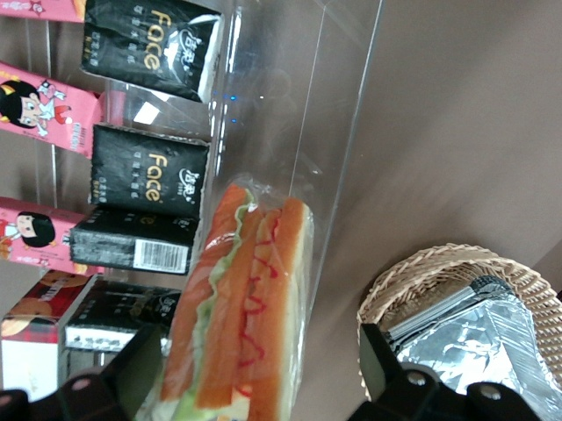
### How far is the sandwich @ (249, 298) from where the picture was taken?
1. 8 centimeters
2. 14 centimeters
2

### Say the depth of point (389, 81).
1. 98 centimeters
2. 57 centimeters
3. 33 centimeters
4. 170 centimeters
3

### How far is point (526, 205) from me, looking through this camera?
1. 38 centimeters
2. 61 centimeters
1

### Which of point (265, 310) and point (104, 23) is at the front, depth-wise?
1. point (104, 23)
2. point (265, 310)
2

### Quick one: depth of point (430, 288)?
1. 6 centimeters
2. 21 centimeters
3. 12 centimeters
4. 39 centimeters
4

### What's the z-distance of point (209, 21) from the camera?
1. 40 centimeters
2. 19 centimeters
2

